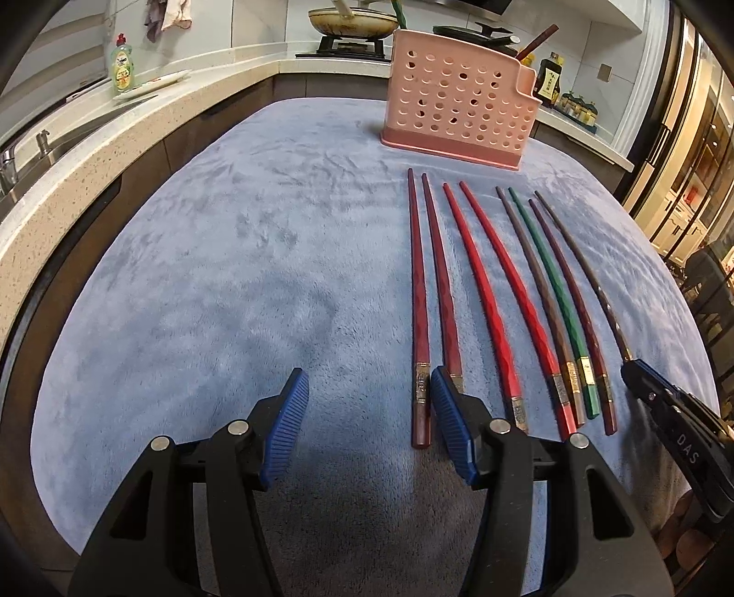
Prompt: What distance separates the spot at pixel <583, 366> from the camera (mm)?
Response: Approximately 132 mm

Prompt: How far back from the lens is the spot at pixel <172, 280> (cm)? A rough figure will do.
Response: Approximately 14 cm

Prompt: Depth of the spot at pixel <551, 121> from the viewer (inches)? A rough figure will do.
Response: Approximately 24 in

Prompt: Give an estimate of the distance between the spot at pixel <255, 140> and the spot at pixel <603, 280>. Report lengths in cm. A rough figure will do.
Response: Approximately 40 cm

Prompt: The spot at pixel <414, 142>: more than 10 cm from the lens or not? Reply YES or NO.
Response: YES

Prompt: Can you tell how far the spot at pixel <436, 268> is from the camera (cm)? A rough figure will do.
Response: Approximately 17 cm

